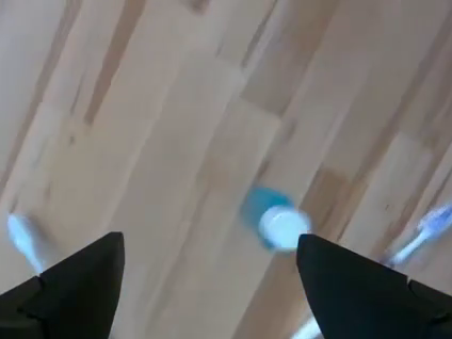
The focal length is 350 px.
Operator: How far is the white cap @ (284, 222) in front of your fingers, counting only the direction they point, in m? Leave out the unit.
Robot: 0.077
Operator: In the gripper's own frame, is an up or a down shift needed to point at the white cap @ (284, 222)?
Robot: down
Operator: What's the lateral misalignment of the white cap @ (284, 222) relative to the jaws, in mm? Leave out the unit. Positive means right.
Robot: +46
